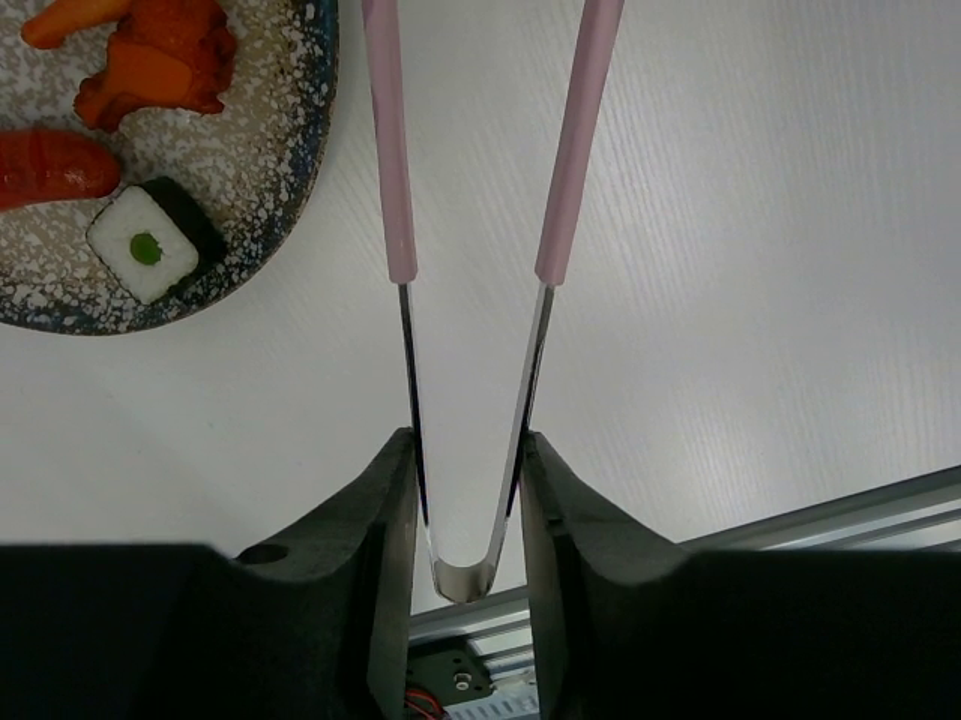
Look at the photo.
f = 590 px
(1) Is the food at column 48, row 165 inside 0.09 metres of the manipulator's finger tips? Return a boolean.
Solution: false
(2) Is the speckled plate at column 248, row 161 inside 0.11 metres of the manipulator's finger tips? Return a boolean.
Solution: false
